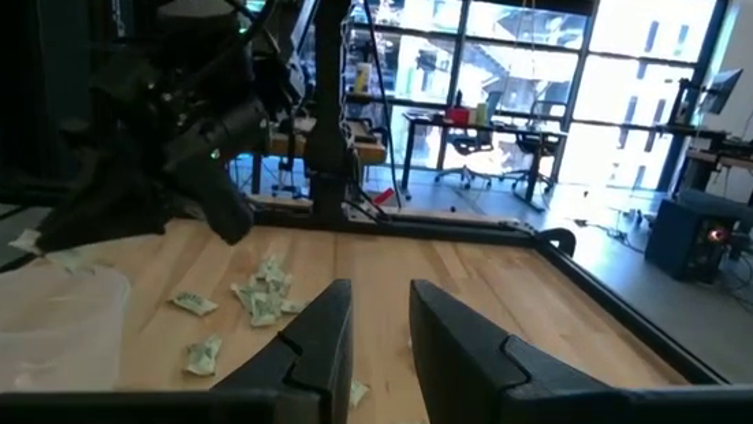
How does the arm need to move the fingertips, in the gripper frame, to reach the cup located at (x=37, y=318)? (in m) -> Travel 0.252 metres left, 0.131 metres down and 0.201 metres forward.
